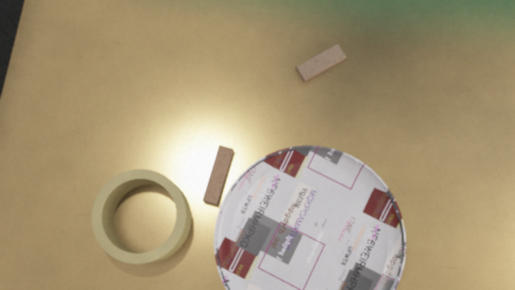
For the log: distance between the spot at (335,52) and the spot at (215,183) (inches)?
8.1
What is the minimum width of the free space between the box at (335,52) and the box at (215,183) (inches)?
4.5
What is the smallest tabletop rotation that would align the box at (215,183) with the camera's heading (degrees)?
14
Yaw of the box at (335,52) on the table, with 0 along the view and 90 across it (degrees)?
58
